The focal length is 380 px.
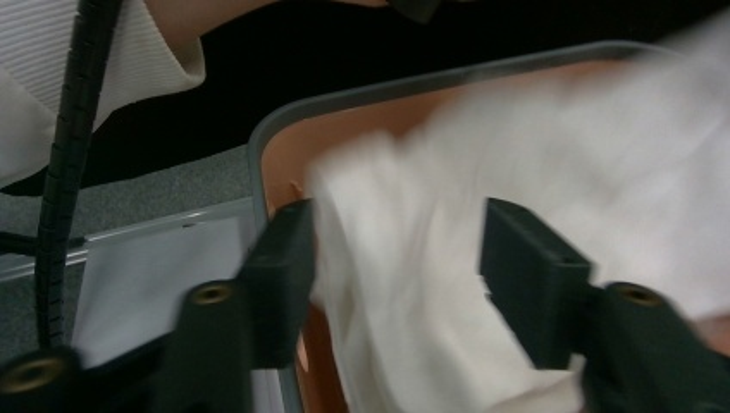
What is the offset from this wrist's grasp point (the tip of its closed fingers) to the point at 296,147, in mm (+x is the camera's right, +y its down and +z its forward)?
(-49, -42, 111)

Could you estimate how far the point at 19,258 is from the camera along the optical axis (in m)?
1.037

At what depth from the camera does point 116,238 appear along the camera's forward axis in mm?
1089

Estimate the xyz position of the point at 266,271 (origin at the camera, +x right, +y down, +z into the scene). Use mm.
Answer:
(-18, 12, 70)

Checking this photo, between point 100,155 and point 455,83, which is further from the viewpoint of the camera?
point 100,155

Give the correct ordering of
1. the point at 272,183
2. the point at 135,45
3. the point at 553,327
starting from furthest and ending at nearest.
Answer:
the point at 272,183 → the point at 135,45 → the point at 553,327

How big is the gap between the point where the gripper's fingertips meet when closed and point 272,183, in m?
0.118

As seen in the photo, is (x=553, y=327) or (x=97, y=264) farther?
(x=97, y=264)

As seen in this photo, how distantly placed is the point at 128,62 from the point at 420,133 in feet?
0.542

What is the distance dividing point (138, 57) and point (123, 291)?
0.156 meters

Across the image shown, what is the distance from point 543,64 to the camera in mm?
239

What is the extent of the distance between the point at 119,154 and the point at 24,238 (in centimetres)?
35.5

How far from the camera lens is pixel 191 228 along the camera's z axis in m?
0.266

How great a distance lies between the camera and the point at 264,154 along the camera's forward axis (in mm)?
200

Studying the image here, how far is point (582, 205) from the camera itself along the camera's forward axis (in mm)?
231

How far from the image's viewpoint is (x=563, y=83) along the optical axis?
25.1 cm

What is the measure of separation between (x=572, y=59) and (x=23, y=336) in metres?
1.249

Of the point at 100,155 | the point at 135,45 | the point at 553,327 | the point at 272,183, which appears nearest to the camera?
the point at 553,327

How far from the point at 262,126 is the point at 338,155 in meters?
0.054

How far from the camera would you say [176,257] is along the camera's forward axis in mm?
251

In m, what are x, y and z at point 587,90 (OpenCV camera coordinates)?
(0.153, -0.079, 0.254)

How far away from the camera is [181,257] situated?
251 mm

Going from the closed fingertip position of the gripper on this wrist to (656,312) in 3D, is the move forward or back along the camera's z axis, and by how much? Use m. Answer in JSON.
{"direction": "back", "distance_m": 0.051}

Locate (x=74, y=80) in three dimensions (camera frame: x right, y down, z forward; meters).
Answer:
(-0.104, -0.045, 0.133)

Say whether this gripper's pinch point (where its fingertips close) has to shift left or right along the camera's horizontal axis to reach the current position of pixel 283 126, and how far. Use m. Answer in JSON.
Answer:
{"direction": "left", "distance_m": 0.055}

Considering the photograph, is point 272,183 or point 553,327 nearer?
point 553,327

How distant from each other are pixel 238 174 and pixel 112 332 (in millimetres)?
1070
